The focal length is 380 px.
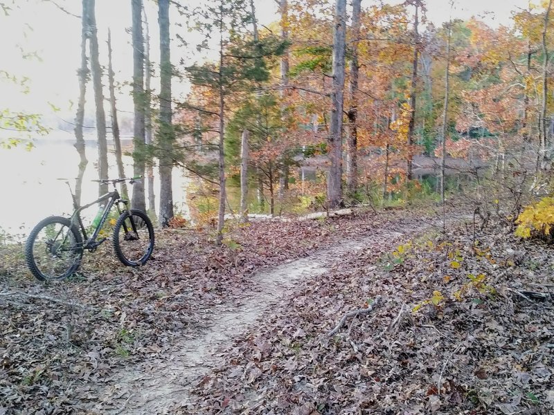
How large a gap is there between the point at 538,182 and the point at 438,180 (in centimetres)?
2199

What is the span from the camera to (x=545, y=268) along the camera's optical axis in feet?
18.6

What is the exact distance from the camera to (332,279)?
6742mm

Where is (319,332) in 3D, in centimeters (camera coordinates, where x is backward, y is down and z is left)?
(-477, 158, -54)

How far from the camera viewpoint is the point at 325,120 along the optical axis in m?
17.3

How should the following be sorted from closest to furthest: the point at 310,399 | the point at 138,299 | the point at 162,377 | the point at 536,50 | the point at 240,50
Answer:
the point at 310,399 → the point at 162,377 → the point at 138,299 → the point at 240,50 → the point at 536,50

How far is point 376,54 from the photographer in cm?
1565

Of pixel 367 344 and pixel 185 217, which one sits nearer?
pixel 367 344

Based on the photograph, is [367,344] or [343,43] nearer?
[367,344]

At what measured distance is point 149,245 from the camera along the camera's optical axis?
742 centimetres

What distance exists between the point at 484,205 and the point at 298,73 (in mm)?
9983

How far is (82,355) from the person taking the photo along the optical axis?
4.29m

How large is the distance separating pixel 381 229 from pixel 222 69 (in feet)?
20.7

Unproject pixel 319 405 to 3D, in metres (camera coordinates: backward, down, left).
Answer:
(-3.45, 1.81, -0.39)

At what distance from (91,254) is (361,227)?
721 cm

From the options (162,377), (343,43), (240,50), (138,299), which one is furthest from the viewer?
(343,43)

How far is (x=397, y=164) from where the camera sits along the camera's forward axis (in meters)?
20.3

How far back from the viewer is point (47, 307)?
5078 mm

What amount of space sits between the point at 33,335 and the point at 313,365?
326 cm

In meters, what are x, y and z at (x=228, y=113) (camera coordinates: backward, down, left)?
(-12.32, -3.09, 1.60)

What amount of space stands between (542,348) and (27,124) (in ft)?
38.3

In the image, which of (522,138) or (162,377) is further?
(522,138)

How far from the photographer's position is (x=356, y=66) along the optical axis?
53.0ft
